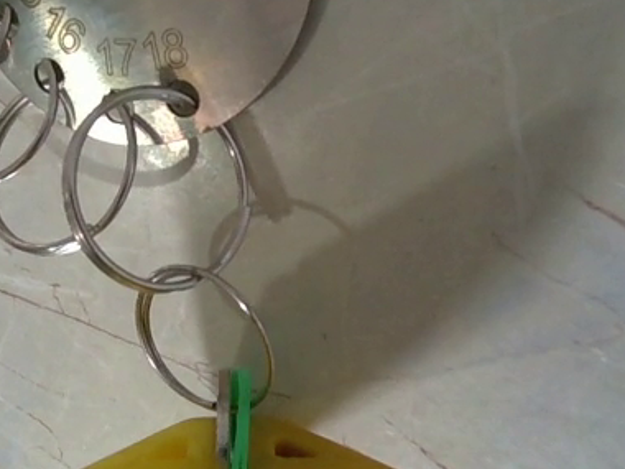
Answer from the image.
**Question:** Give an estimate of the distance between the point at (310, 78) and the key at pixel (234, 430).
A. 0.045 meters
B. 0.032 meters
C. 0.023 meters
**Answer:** A

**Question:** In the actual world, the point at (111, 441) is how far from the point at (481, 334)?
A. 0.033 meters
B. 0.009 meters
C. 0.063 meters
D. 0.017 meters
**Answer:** C

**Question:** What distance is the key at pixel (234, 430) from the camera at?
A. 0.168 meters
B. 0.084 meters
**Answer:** B

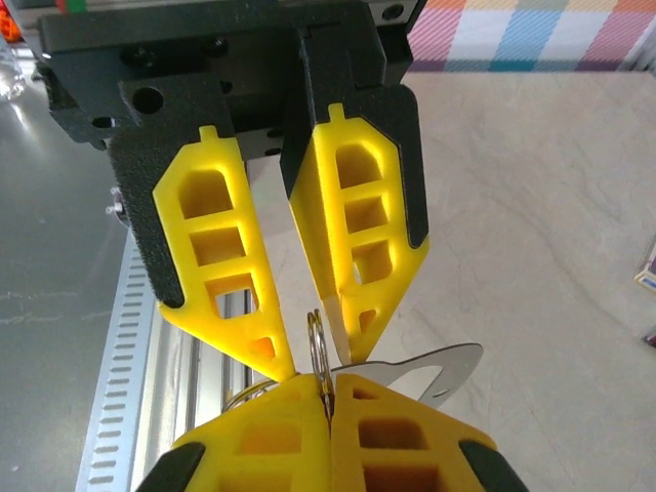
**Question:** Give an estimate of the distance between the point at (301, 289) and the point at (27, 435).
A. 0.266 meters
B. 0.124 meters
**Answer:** A

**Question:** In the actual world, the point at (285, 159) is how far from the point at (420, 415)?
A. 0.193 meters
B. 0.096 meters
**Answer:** B

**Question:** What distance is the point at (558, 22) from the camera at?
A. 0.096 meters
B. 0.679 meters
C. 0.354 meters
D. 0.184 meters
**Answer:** B

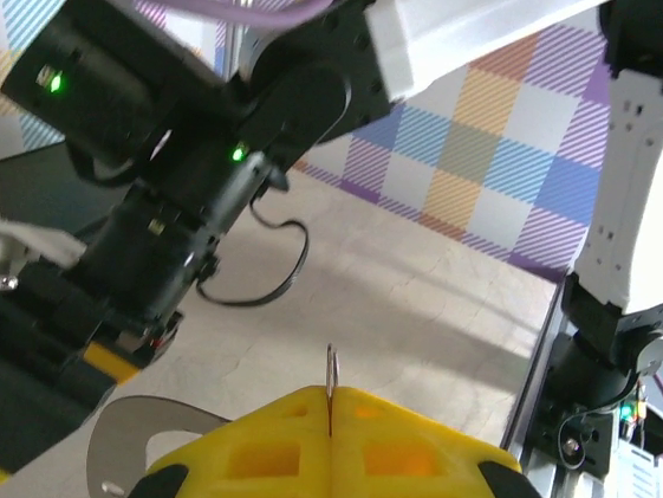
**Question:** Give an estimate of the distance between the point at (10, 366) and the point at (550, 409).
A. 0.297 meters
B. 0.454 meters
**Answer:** B

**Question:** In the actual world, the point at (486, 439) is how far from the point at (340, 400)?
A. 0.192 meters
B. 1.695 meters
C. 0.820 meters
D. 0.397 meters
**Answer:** D

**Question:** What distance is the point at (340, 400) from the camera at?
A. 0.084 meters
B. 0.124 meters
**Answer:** A

